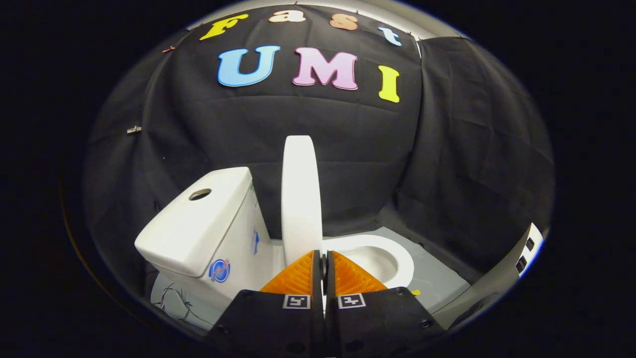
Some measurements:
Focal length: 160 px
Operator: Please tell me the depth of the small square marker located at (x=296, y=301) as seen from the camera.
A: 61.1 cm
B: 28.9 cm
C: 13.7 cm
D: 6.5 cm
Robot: D: 6.5 cm
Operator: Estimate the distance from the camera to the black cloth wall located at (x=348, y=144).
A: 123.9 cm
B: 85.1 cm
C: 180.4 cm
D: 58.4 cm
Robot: B: 85.1 cm
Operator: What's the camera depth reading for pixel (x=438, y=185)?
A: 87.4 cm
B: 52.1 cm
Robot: A: 87.4 cm
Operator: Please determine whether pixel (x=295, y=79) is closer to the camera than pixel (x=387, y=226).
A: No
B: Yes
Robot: B: Yes
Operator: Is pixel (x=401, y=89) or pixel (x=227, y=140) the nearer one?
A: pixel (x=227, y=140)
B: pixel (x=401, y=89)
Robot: A: pixel (x=227, y=140)
